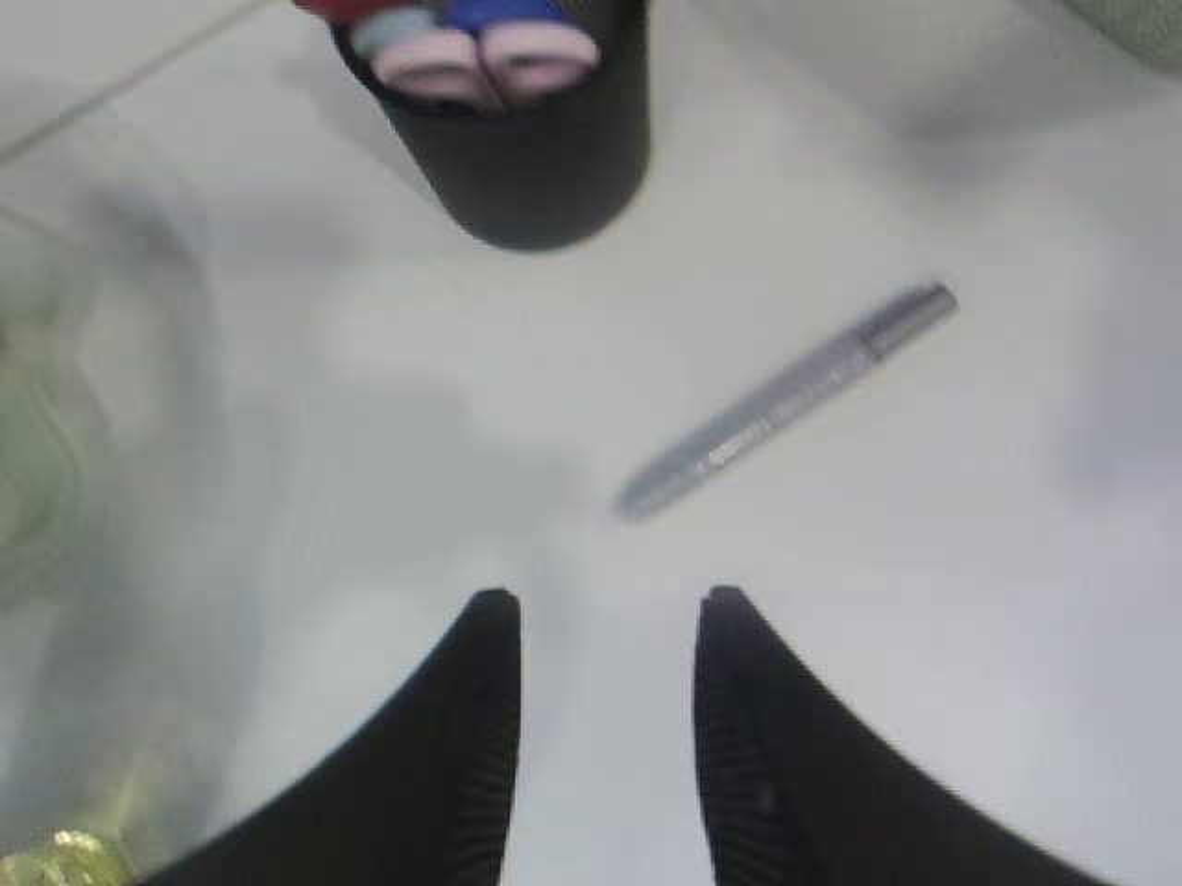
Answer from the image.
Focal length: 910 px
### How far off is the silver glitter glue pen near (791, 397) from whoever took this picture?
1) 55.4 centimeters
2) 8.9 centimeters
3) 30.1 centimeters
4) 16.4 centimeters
3

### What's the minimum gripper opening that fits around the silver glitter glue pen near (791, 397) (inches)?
0.7 inches

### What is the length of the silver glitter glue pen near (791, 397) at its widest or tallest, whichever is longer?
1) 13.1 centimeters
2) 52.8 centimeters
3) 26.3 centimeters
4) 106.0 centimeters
1

